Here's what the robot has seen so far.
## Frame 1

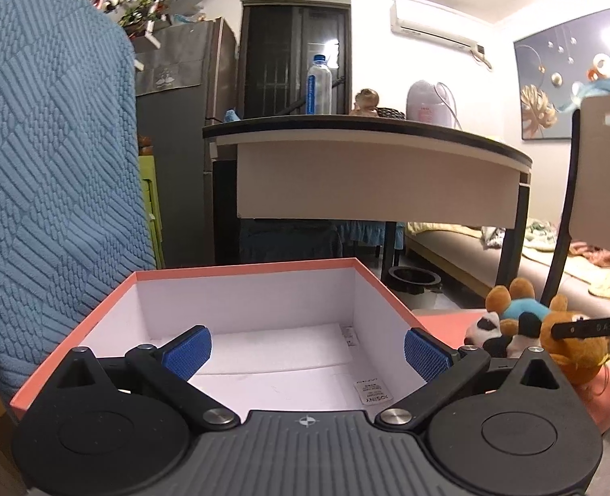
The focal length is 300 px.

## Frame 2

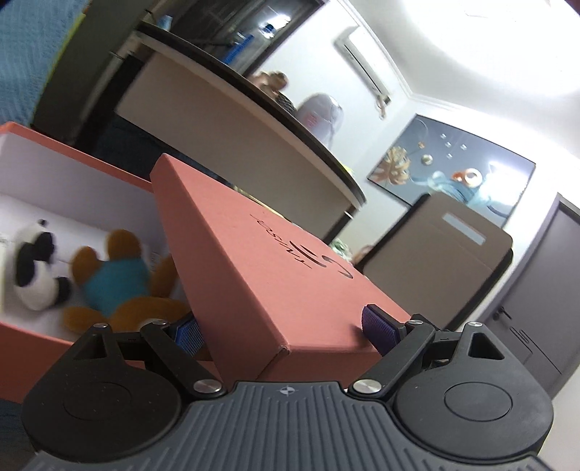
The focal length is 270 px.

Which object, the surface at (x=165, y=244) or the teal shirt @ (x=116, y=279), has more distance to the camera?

surface at (x=165, y=244)

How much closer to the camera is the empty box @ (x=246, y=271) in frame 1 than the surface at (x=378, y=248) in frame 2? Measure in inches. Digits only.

13.0

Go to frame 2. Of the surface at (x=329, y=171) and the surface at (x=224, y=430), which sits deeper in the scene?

surface at (x=329, y=171)

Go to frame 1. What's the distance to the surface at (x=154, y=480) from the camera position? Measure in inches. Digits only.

1.4

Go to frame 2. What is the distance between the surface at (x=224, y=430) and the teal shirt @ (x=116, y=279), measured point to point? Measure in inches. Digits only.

11.1

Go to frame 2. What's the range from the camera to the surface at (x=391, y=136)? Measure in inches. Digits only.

107.0

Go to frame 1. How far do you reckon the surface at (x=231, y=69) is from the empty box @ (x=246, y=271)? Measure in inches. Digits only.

81.7

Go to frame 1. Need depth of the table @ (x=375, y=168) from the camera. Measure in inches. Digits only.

22.1

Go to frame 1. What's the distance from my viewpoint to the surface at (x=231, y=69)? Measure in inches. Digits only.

75.4

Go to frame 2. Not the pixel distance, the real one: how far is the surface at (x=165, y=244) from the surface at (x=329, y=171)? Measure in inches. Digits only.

15.3

